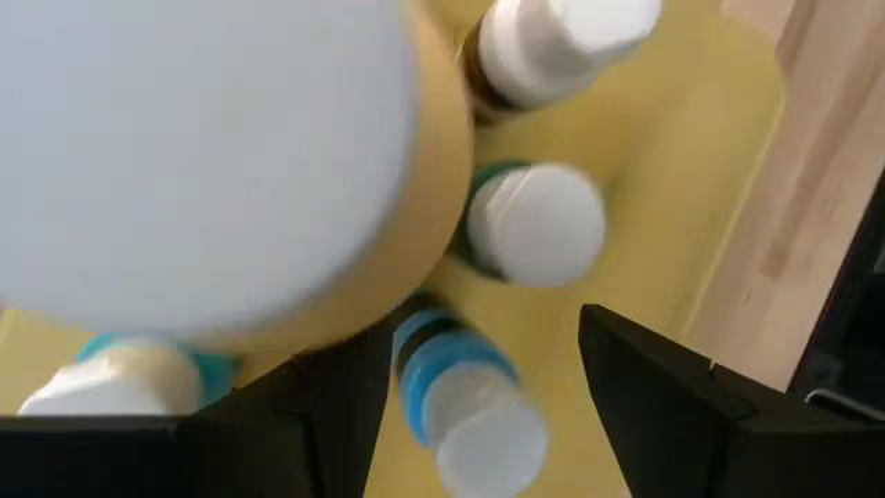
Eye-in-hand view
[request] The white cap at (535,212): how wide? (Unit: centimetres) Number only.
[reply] 3.1
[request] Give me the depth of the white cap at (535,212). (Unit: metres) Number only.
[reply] 0.096
